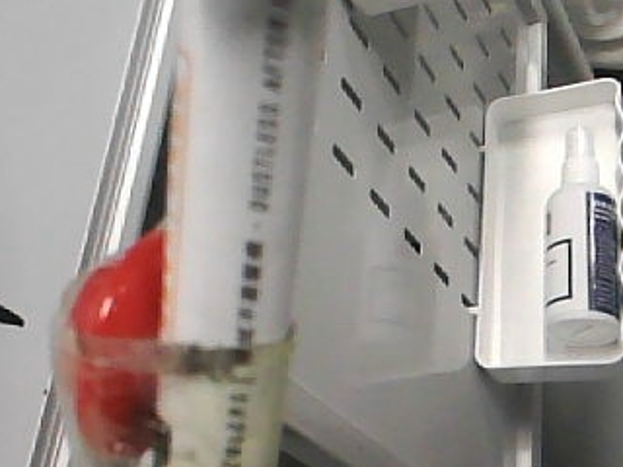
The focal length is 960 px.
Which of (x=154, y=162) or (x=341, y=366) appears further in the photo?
(x=341, y=366)

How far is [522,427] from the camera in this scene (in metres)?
0.643

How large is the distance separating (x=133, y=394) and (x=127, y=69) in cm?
22.9

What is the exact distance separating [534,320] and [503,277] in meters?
0.039

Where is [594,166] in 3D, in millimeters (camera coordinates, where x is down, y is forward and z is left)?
(-41, 627, -175)

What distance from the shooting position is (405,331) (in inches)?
19.95

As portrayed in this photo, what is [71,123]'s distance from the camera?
293 mm

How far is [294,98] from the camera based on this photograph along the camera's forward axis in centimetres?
9.3

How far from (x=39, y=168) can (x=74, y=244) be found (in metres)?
0.025

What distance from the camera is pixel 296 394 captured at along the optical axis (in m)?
0.380

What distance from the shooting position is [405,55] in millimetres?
568

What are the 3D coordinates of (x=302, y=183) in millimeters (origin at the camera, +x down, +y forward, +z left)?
(-5, 98, 1)

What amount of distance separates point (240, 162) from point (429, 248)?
1.542 feet

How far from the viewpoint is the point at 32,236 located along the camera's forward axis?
270mm

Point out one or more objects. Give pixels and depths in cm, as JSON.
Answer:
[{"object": "small spray bottle", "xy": [581, 236], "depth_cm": 58.8}, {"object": "pen", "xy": [240, 246], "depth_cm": 9.6}]

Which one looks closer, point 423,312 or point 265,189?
point 265,189

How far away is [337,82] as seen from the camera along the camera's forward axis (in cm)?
47.9

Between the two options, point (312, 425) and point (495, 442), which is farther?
point (495, 442)
